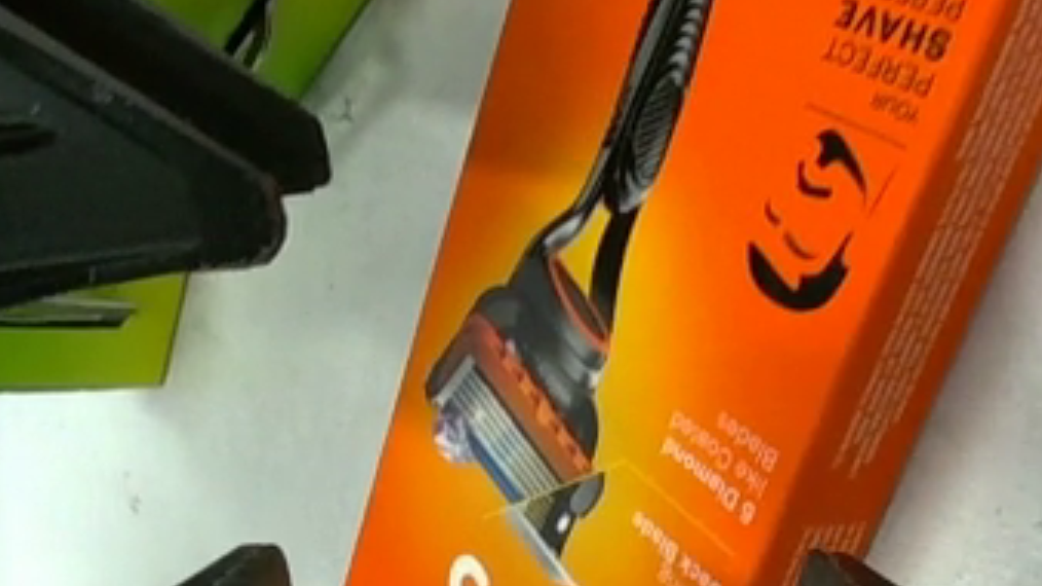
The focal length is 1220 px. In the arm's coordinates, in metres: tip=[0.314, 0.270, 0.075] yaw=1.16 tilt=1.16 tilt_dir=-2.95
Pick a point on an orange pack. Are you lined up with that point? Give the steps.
Orange pack: pixel (790, 53)
Spot straight below the gripper: (772, 529)
Offset right in the picture ≈ 0.004 m
Offset up in the picture ≈ 0.069 m
Picture right, in the arm's axes = (cos(yaw), sin(yaw)) = (cos(1.16), sin(1.16)) = (0.399, 0.917)
Picture up, in the arm's axes = (-sin(yaw), cos(yaw)) = (-0.917, 0.399)
Move = offset right × picture right + offset up × picture up = 0.004 × (0.399, 0.917) + 0.069 × (-0.917, 0.399) = (-0.062, 0.031) m
Target = tip + move = (0.314, 0.270) + (-0.062, 0.031) = (0.252, 0.301) m
Distance to move = √((-0.062)² + 0.031²) = 0.069 m
Lined up (within 0.02 m)? 0.069 ≥ 0.02, so no
